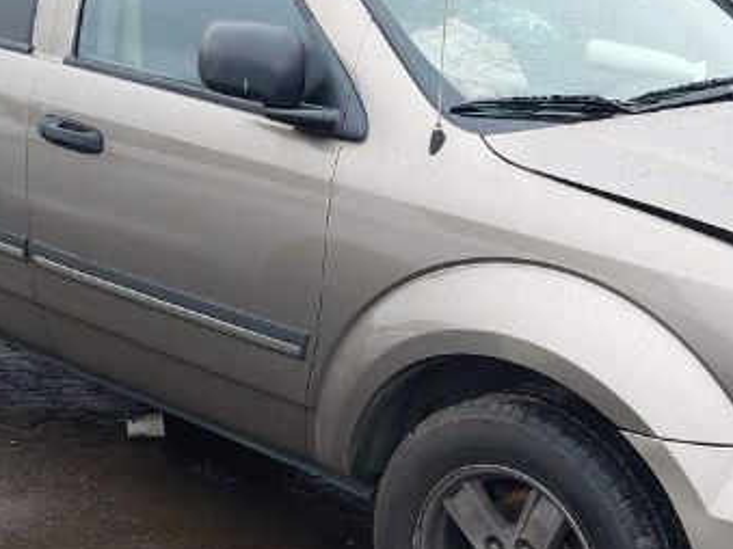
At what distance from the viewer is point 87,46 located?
14.0 feet

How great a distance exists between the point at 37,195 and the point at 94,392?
1.67 meters

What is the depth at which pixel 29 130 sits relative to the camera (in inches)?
171

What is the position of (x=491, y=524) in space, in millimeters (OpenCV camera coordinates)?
(284, 565, 3308)

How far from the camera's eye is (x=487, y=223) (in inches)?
128

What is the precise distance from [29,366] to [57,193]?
6.61ft

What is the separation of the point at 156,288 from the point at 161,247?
4.7 inches

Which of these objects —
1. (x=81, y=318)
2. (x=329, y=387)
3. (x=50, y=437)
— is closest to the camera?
(x=329, y=387)

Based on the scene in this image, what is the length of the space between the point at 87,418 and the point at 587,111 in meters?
2.69

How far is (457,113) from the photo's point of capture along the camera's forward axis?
3.47 meters

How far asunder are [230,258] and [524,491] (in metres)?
1.02

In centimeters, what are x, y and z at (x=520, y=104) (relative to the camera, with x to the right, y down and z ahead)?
(36, -40, 355)

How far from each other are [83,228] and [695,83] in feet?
5.65

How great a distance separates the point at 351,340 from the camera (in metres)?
3.54

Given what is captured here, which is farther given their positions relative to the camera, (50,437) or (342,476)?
(50,437)

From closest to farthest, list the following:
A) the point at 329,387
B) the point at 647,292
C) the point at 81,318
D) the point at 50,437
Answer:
the point at 647,292 < the point at 329,387 < the point at 81,318 < the point at 50,437

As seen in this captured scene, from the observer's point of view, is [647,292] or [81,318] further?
[81,318]

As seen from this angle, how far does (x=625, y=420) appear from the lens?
2.97 meters

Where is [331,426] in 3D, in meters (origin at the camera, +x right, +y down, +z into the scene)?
(-0.09, 0.38, 3.66)

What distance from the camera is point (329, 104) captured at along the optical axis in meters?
3.63

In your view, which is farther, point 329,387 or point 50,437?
point 50,437

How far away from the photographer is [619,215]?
122 inches

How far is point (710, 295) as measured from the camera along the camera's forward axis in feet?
9.51
